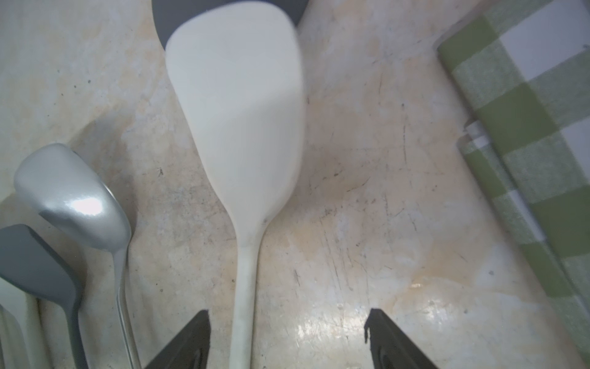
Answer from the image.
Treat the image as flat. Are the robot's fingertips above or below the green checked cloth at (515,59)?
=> below
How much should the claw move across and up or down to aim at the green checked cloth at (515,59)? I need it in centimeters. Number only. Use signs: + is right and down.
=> [+10.4, -9.8]
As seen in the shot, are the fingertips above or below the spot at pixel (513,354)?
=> above
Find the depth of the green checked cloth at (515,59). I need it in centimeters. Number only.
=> 9.7
